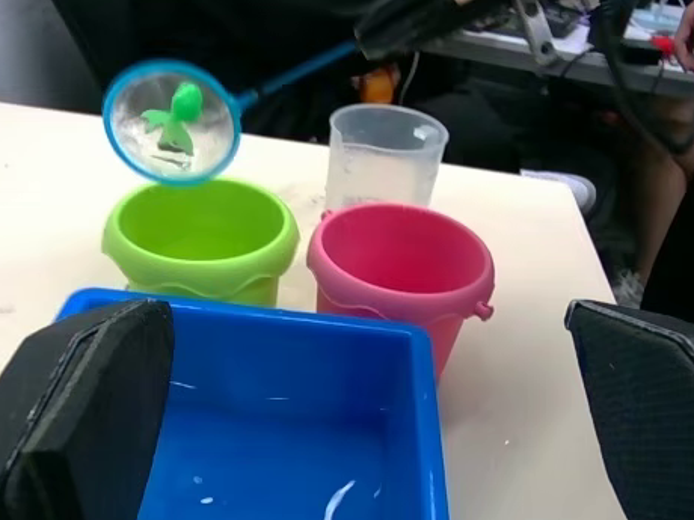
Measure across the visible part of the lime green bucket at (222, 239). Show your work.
Actual size ≈ 10.5 cm
Endpoints: (106, 225), (294, 248)
Size in pixels = √((294 - 106)² + (248 - 225)²) = 189 px
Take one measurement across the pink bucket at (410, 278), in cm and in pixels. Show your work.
Actual size ≈ 10.9 cm
Endpoints: (317, 228), (484, 318)
Size in pixels = √((484 - 317)² + (318 - 228)²) = 190 px
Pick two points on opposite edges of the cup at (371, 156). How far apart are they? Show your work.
Actual size ≈ 7.7 cm
Endpoints: (329, 156), (441, 156)
Size in pixels = 441 - 329 = 112 px
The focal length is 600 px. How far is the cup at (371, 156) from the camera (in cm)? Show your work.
Depth = focal length × actual size / size in pixels = 600 × 7.7 / 112 = 41.2 cm
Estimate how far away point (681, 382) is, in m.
0.070
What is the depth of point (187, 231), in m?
0.390
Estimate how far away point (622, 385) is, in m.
0.084
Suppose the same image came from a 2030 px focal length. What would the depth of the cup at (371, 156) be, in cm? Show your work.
Depth = focal length × actual size / size in pixels = 2030 × 7.7 / 112 = 139.6 cm
